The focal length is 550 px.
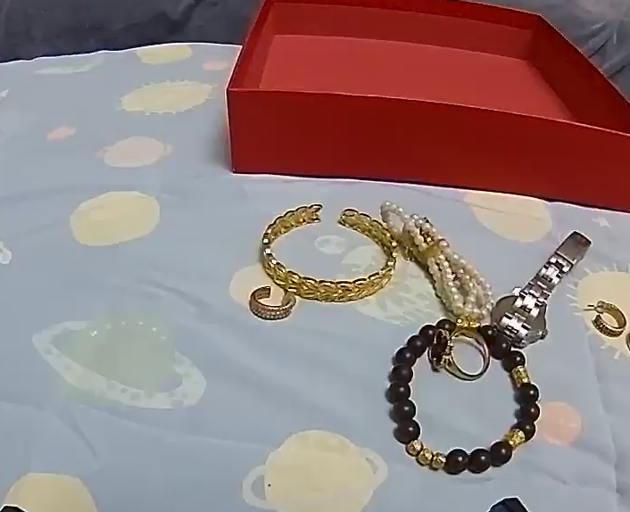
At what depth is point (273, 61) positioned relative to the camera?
0.421 m

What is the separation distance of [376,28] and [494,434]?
0.376 meters

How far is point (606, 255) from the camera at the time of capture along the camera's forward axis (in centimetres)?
26.4

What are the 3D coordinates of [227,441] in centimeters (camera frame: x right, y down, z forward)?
(-2.8, 6.0, 17.2)

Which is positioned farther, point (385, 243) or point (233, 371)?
point (385, 243)

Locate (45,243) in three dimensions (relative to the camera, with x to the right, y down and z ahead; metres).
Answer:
(-0.128, -0.010, 0.245)

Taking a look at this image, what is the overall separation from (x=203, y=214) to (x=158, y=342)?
0.081 metres

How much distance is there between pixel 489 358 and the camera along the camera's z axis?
0.207m

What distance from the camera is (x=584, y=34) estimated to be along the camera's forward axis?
786 mm

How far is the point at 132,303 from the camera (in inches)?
8.55

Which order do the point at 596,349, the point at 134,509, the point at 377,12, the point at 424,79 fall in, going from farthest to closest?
1. the point at 377,12
2. the point at 424,79
3. the point at 596,349
4. the point at 134,509

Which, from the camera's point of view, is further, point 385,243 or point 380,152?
point 380,152

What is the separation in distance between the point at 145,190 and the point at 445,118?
0.156 meters

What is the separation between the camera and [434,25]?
448 millimetres

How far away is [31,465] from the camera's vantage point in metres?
0.158

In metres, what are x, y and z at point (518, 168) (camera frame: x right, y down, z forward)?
(0.109, -0.050, 0.282)

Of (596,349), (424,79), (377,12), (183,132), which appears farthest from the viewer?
(377,12)

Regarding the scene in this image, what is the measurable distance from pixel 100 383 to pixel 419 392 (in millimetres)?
116

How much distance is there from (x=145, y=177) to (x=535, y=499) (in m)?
0.241

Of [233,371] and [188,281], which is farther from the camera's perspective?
[188,281]

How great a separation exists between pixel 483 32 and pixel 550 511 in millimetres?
411

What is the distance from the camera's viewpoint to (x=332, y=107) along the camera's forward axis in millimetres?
266

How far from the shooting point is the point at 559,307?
0.233 meters
